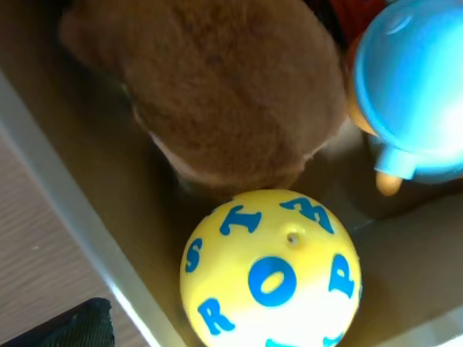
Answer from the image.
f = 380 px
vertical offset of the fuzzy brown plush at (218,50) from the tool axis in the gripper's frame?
Move the gripper 6.0 cm up.

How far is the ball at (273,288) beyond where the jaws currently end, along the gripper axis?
1.3 cm or so.

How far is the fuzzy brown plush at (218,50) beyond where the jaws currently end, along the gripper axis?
4.9 cm or so.

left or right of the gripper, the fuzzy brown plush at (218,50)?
It's left for the fuzzy brown plush at (218,50).

